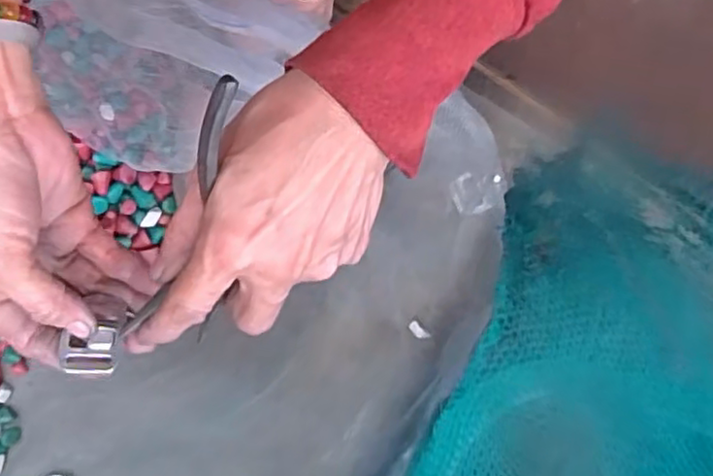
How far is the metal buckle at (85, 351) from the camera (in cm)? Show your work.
Opposite edges: (58, 350), (116, 350)
Actual span ≈ 2.7 cm
Span in pixels = 116 - 58 = 58 px
Focal length ≈ 660 px
Distance = focal length × actual span / span in pixels = 660 × 2.7 / 58 = 30.7 cm
